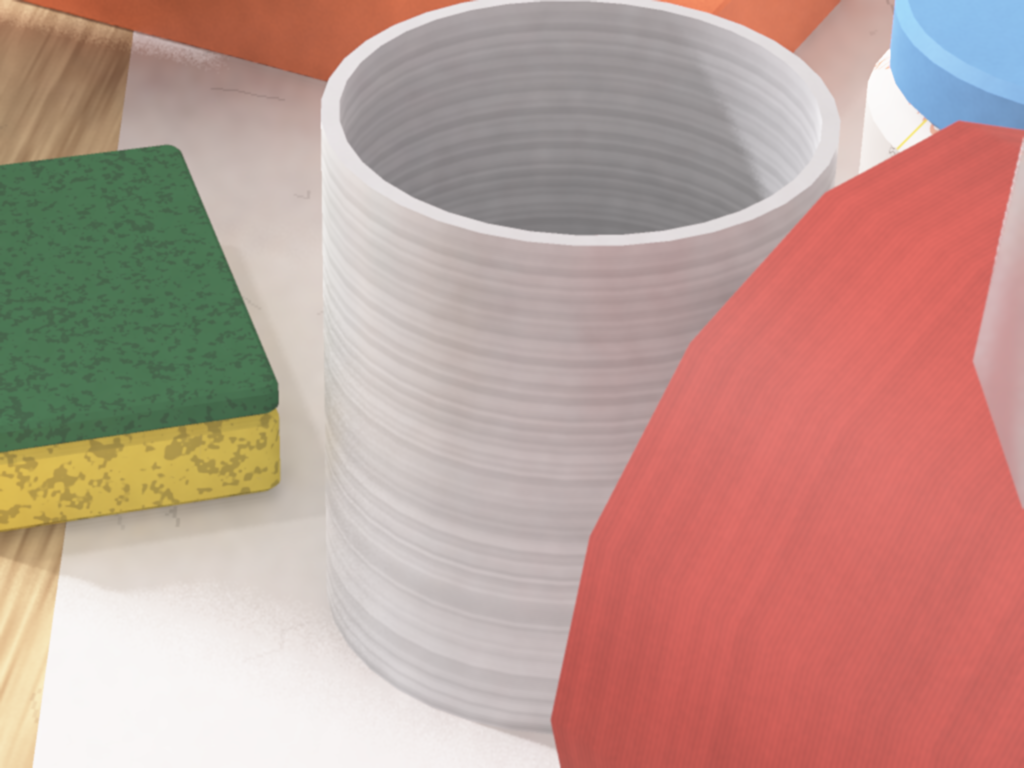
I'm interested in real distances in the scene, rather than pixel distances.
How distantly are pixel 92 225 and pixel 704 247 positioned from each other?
17.8cm

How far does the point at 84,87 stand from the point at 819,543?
1.372 ft

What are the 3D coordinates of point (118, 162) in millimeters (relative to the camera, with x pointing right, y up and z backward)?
(-81, 46, -625)

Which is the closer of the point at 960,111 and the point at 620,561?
the point at 620,561

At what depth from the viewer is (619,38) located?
53.4 centimetres

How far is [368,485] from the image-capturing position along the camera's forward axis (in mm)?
508

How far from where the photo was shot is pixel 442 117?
535 mm

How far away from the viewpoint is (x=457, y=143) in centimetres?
54.0

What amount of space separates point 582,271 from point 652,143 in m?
0.08

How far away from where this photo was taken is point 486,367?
1.568 ft

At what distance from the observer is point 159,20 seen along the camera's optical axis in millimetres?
720

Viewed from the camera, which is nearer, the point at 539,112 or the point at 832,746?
the point at 832,746

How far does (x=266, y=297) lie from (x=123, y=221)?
3.8 cm

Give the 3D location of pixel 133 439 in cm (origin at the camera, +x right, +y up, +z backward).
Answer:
(-6.9, -1.0, -55.6)

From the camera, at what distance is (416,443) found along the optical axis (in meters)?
0.49

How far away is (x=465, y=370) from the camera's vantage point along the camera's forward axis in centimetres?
48.0

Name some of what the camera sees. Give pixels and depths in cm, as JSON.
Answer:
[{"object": "mug", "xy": [521, 329], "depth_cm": 47.2}]

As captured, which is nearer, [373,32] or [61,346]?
[61,346]
